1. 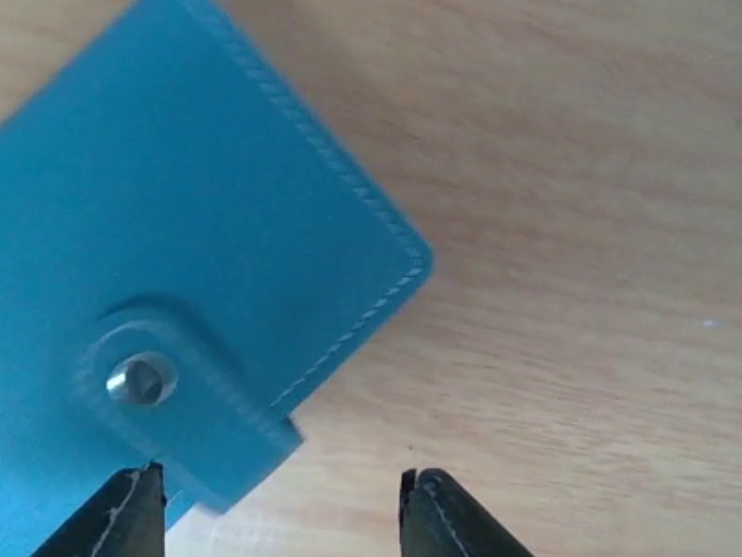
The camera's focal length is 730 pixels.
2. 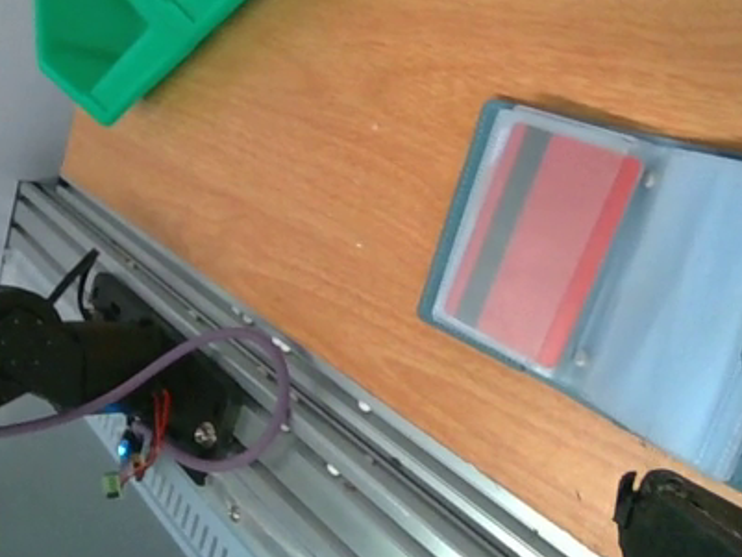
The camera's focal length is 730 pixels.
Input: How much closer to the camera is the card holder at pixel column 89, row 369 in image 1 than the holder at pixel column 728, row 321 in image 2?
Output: 0.101 m.
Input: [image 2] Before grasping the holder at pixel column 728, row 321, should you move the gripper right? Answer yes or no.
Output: Yes.
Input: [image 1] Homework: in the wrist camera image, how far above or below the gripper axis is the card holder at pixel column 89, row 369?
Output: Up by 0.001 m.
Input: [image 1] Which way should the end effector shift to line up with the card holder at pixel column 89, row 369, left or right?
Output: Left.
